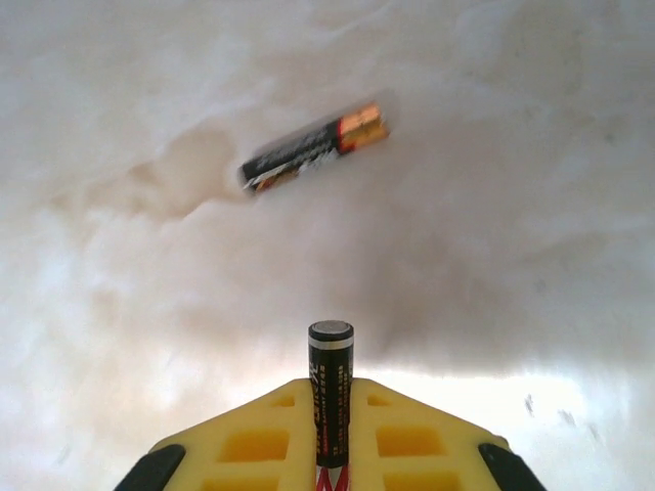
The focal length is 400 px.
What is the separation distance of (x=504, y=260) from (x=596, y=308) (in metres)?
0.027

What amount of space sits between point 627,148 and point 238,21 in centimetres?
11.2

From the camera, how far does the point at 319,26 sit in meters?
0.113

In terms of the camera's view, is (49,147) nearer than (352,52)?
No

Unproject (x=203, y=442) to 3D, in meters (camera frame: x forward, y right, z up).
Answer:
(0.064, -0.020, -0.031)

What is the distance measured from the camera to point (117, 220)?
0.139 meters

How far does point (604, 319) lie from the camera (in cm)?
10.7

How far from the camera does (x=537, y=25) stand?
0.331 ft

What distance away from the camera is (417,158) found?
11.3 cm

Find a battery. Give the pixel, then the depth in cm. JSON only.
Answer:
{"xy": [331, 381], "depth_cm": 8.4}

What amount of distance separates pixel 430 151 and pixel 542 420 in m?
0.084

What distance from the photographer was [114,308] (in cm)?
14.4

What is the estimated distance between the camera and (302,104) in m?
0.118

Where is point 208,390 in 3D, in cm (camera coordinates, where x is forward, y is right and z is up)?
(14.0, -4.2, -4.9)

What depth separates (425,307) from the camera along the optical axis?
0.118 meters

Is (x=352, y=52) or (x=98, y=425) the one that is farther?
(x=98, y=425)

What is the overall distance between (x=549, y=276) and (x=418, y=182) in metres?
0.044
